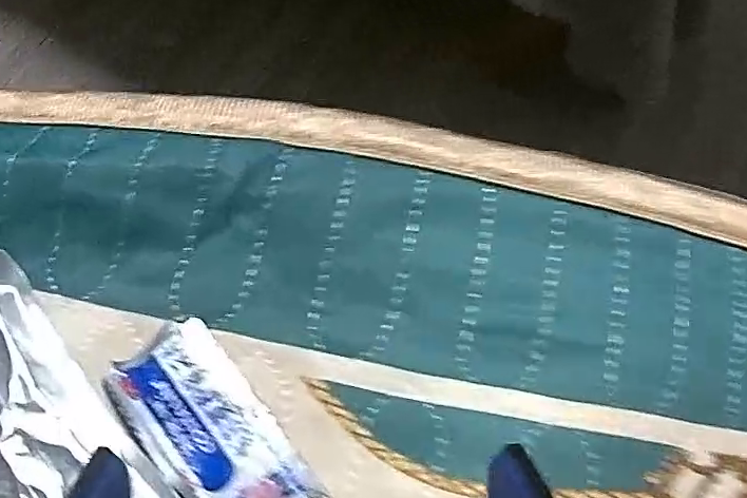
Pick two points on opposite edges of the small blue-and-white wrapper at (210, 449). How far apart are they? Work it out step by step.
Real size ≈ 2.9 cm
Edge pixels: (166, 480), (268, 409)
Size in pixels = √((268 − 166)² + (480 − 409)²) = 124 px
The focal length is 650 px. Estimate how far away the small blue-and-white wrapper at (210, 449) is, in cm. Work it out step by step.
Distance from the camera = focal length × real size / size in pixels = 650 × 2.9 / 124 = 15.2 cm
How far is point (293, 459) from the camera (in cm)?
14.0
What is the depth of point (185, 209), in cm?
16.8
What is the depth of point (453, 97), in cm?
44.9
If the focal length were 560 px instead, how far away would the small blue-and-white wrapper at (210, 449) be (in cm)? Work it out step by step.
Distance from the camera = focal length × real size / size in pixels = 560 × 2.9 / 124 = 13.1 cm
